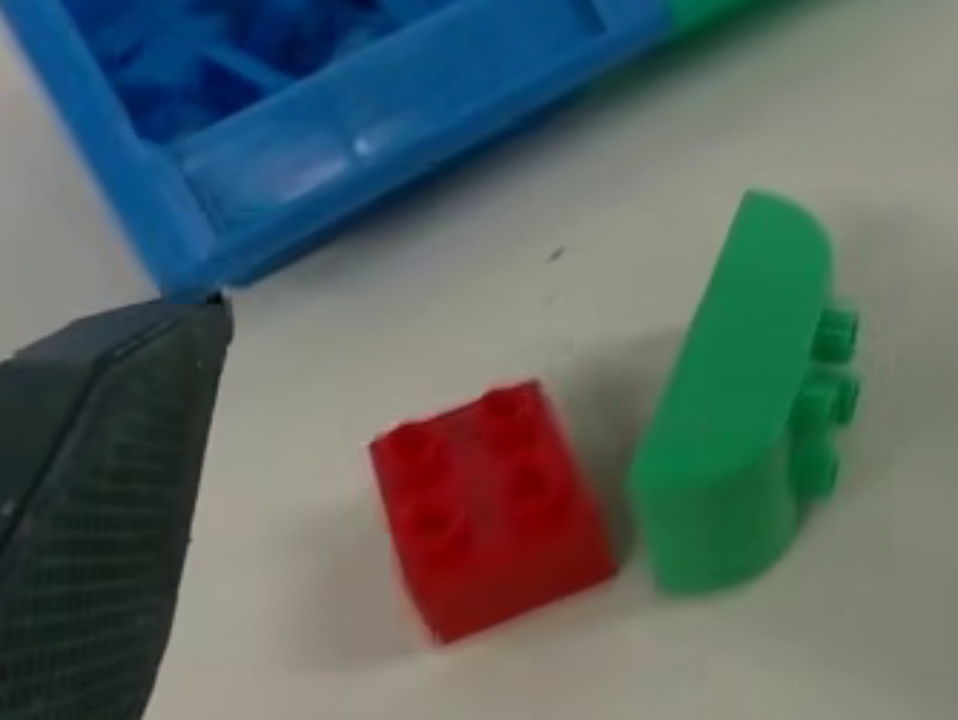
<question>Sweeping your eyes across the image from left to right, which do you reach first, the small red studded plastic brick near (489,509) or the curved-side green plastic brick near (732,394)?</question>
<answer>the small red studded plastic brick</answer>
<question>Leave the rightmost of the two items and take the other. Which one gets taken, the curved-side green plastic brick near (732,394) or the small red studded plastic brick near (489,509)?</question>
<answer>the small red studded plastic brick</answer>
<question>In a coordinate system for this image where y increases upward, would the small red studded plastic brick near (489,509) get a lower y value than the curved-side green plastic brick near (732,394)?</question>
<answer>yes</answer>
